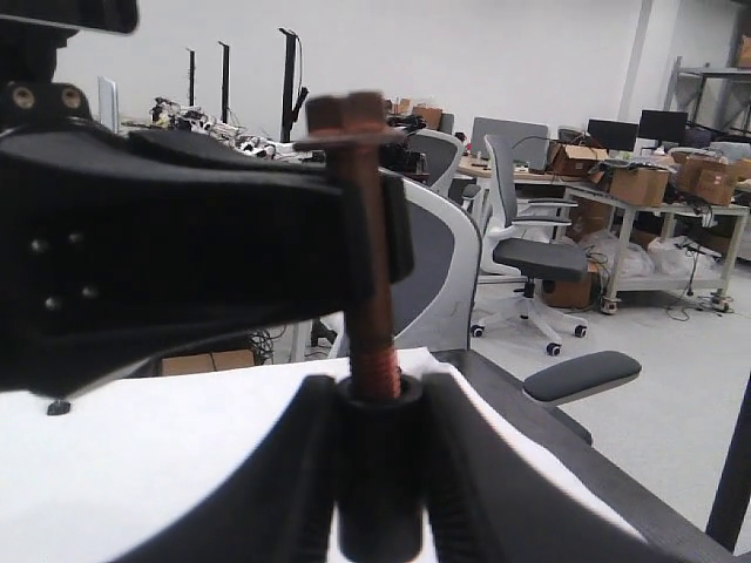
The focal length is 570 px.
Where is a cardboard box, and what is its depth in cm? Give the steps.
Location: (640, 187)
Endpoints: (636, 205), (641, 167)
Apparent size = sqrt((641 - 636)**2 + (205 - 167)**2) = 38 px
Physical size ~ 21.2 cm
Distance from the camera = focal length * physical size / apparent size = 570 * 21.2 / 38 = 318.0 cm
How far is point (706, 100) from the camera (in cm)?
644.7
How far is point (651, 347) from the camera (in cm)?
300.5
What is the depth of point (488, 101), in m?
5.663
